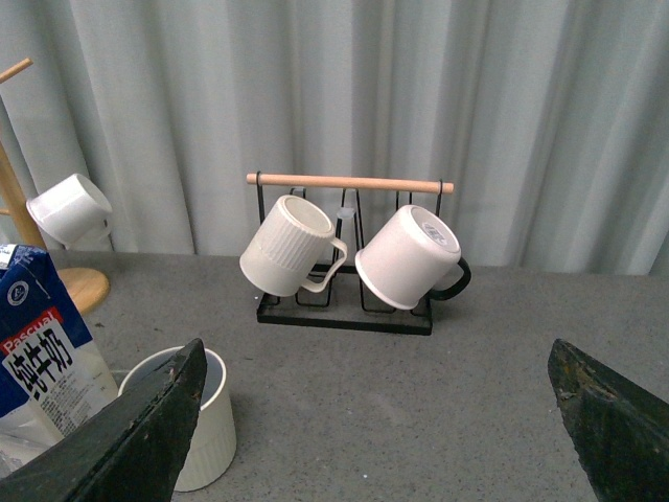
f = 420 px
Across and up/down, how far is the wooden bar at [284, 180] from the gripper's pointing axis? 0.071 m left, then 0.107 m down
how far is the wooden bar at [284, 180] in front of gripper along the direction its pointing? ~0.416 m
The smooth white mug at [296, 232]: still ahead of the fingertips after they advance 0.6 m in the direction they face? no
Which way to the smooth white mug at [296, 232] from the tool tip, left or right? left
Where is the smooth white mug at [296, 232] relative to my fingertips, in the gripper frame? 0.051 m left, then 0.133 m down, then 0.326 m forward
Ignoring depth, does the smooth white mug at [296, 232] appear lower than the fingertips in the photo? no
